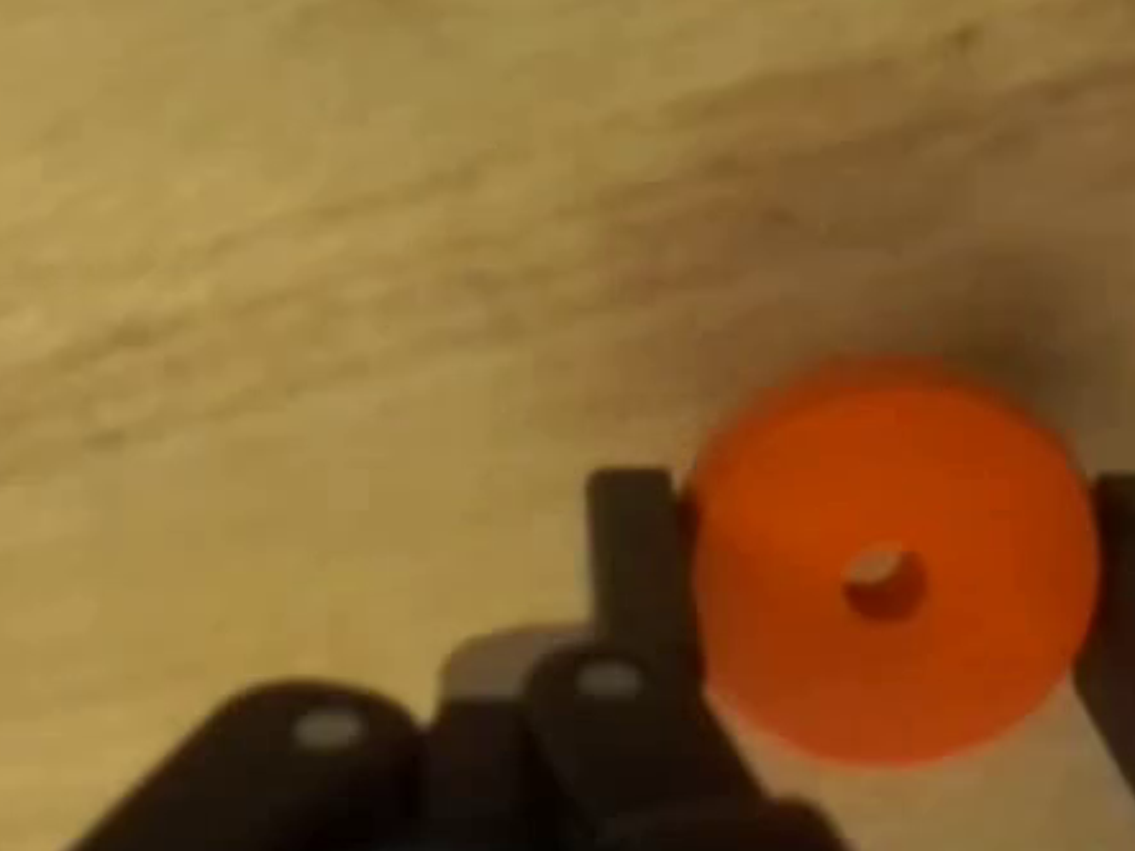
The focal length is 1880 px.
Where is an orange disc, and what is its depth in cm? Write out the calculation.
Position in the image: (892, 498)
Edges: (886, 363), (907, 763)
Span in the image = √((907 − 886)² + (763 − 363)²) = 401 px
Physical span ≈ 3.4 cm
Distance from the camera = focal length × physical span / span in the image = 1880 × 3.4 / 401 = 15.9 cm
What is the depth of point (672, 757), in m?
0.117
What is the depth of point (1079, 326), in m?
0.184
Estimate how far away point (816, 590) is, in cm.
15.8
